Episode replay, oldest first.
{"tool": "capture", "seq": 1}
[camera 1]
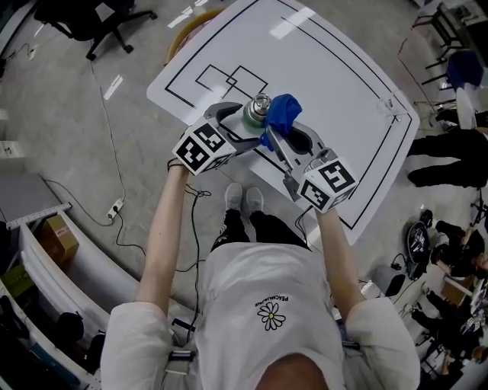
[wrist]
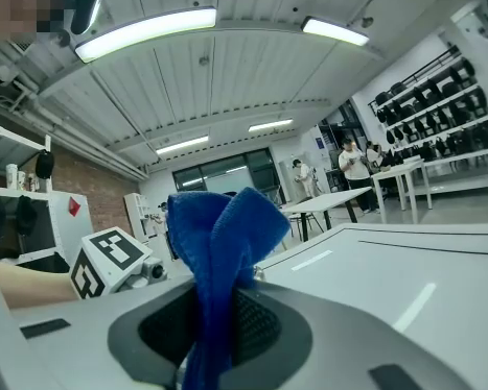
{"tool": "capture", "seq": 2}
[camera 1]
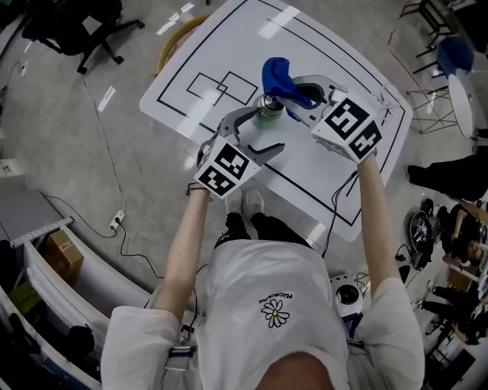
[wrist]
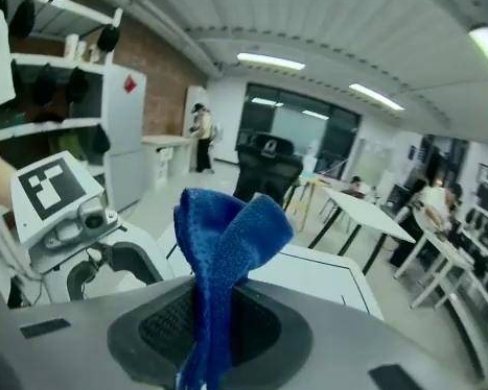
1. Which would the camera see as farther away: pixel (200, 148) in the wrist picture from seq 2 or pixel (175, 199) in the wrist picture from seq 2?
Pixel (200, 148) in the wrist picture from seq 2
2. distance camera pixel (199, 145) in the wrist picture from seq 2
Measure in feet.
Approximately 10.1 ft
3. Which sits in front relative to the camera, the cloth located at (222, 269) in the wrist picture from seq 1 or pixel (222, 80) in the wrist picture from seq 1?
The cloth located at (222, 269) in the wrist picture from seq 1
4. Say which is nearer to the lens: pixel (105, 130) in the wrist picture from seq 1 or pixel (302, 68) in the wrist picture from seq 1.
Pixel (105, 130) in the wrist picture from seq 1
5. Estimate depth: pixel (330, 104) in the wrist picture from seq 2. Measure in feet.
Approximately 12.8 ft
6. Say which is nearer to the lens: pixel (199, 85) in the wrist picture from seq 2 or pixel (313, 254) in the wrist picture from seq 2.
Pixel (313, 254) in the wrist picture from seq 2
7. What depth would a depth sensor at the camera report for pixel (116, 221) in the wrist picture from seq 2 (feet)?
Approximately 0.4 ft
